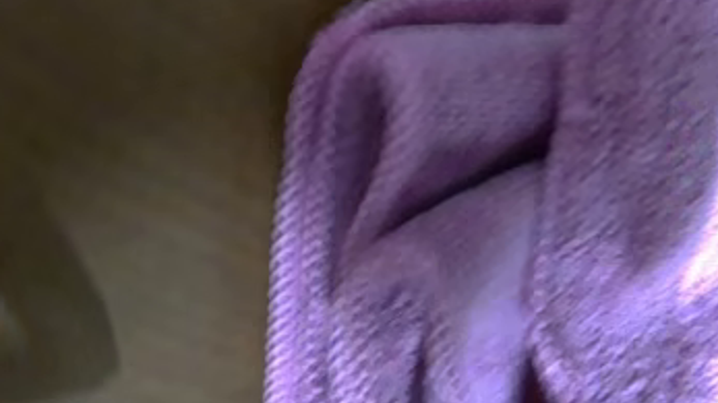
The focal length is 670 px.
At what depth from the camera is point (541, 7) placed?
0.382 feet

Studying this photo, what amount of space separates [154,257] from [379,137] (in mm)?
40

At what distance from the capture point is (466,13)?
11.4cm

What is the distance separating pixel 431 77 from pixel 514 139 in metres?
0.018

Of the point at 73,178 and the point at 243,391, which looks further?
the point at 243,391

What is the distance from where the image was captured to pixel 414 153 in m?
0.099

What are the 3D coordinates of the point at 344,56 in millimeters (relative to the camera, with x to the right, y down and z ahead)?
(-2, -22, 105)

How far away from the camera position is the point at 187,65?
100 mm

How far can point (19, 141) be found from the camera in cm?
9.1

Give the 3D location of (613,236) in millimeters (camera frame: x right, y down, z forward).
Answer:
(40, 6, 103)

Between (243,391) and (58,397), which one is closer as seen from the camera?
(58,397)

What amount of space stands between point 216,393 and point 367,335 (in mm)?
41

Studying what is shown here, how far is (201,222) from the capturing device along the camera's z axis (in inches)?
4.33

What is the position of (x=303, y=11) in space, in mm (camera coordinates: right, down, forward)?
(-9, -30, 107)

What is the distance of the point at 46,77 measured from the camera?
3.55 inches

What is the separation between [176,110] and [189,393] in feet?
0.168

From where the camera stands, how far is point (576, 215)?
0.103m

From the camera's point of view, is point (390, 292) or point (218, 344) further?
point (218, 344)

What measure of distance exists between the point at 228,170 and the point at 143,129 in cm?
1.5

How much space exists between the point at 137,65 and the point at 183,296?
0.039 m

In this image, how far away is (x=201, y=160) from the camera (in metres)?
0.106
